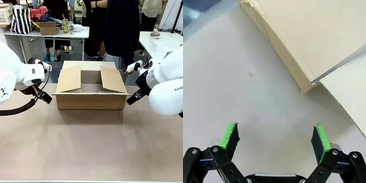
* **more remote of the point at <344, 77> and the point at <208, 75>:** the point at <208, 75>
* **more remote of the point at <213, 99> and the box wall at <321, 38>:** the point at <213, 99>
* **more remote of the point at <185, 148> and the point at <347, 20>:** the point at <185, 148>
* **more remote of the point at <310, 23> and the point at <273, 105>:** the point at <273, 105>
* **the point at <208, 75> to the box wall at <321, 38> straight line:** 228 millimetres
